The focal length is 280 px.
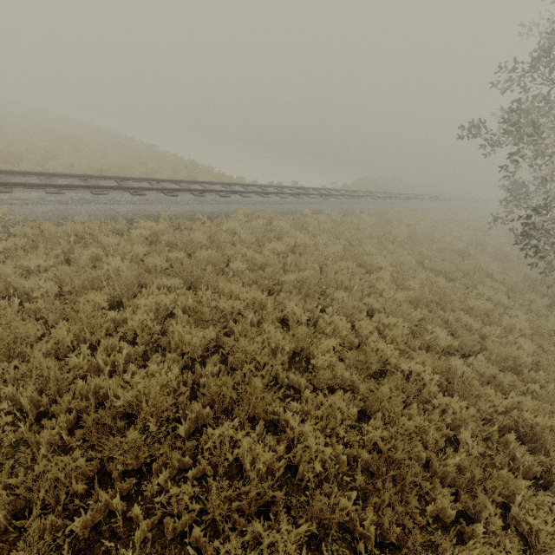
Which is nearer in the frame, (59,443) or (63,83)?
(59,443)

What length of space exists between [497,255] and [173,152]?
31.3m

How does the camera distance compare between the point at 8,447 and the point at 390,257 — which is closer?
the point at 8,447

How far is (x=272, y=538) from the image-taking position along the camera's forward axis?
2414 millimetres

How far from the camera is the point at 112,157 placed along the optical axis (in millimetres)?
16125

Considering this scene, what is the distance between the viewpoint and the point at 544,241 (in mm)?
8633

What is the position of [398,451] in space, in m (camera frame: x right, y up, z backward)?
(1.42, -2.05, -3.27)

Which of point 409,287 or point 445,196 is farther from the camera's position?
point 445,196

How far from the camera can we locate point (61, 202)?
27.5 ft

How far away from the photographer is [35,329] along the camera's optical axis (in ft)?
13.1

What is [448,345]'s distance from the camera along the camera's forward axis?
21.0ft

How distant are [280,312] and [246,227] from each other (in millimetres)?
5427

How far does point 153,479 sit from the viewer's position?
120 inches

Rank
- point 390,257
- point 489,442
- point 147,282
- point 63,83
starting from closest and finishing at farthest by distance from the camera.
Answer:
point 489,442, point 147,282, point 390,257, point 63,83

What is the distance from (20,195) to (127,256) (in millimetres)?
4402

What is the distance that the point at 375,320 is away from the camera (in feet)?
21.9

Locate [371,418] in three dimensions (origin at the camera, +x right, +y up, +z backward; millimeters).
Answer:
(1506, -2255, -4441)

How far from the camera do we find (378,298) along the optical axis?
745 centimetres

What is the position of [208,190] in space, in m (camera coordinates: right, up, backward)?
(-3.07, 3.88, -12.37)

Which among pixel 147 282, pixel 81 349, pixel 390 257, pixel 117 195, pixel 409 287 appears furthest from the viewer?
pixel 390 257
